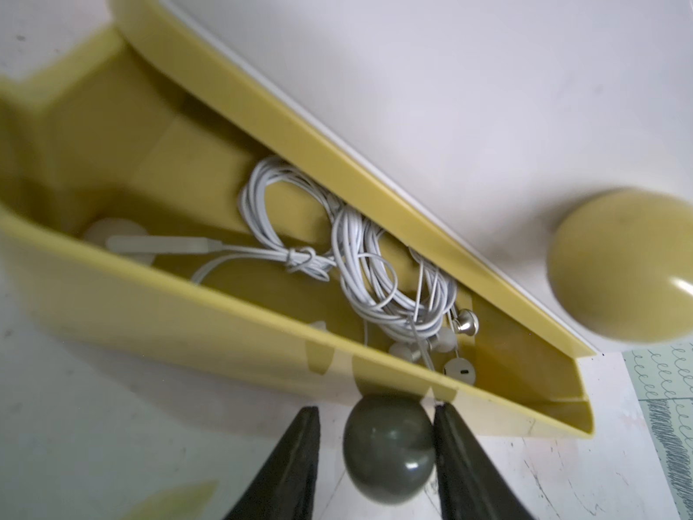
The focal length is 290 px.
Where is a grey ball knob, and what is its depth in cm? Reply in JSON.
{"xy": [389, 446], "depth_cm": 7.7}
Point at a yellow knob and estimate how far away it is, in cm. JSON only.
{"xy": [640, 254], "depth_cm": 4.9}
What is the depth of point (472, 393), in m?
0.079
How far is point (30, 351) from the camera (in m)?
0.071
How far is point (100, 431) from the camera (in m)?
0.074
